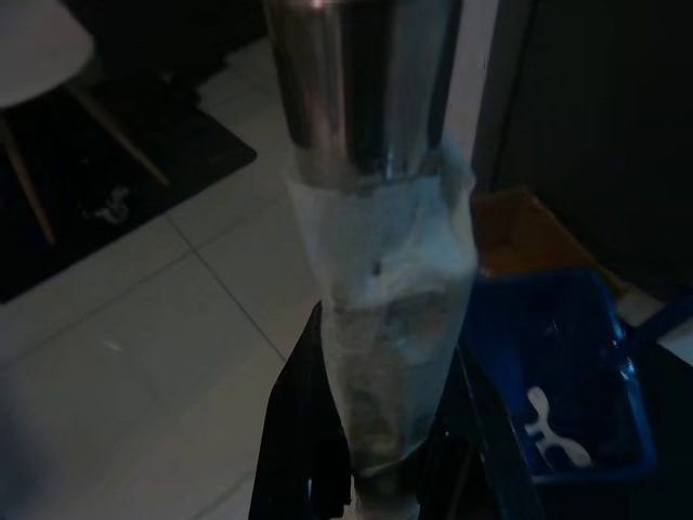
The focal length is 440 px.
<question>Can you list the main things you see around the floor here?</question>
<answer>White-topped furniture, dark mat, blue bin, brown box</answer>
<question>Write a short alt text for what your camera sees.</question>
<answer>A dim view of a shiny metal cylinder with a pale wrapping below it, above a tiled floor.</answer>
<question>I'm trying to figure out if the point @ (368, 216) or the surface at (562, 287) is closer to the camera. Which?</question>
<answer>the point @ (368, 216)</answer>
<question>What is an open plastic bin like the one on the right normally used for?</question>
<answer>It is normally used for holding or storing loose items.</answer>
